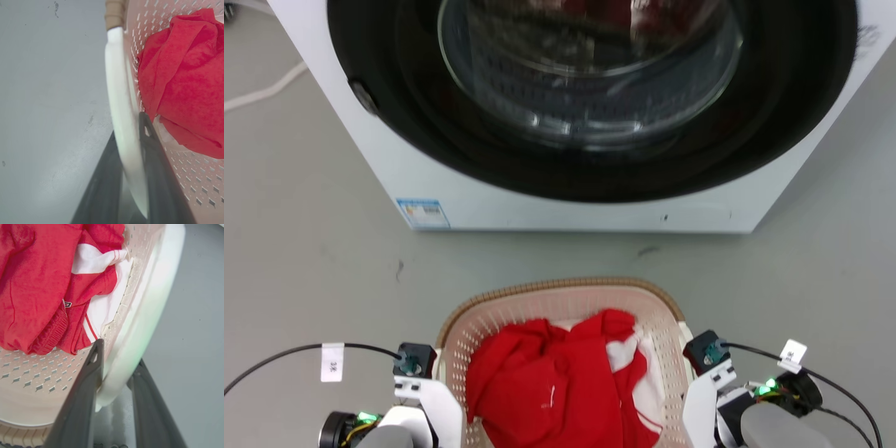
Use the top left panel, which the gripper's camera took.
The estimated distance from the surface at (44,89) to the surface at (102,45) is one hundred eighty-three millimetres.
The distance from the camera to the surface at (70,33) is four hundred six millimetres.
The surface at (83,30) sits three hundred ninety-nine millimetres from the camera.
The surface at (179,127) is at a depth of two hundred two millimetres.
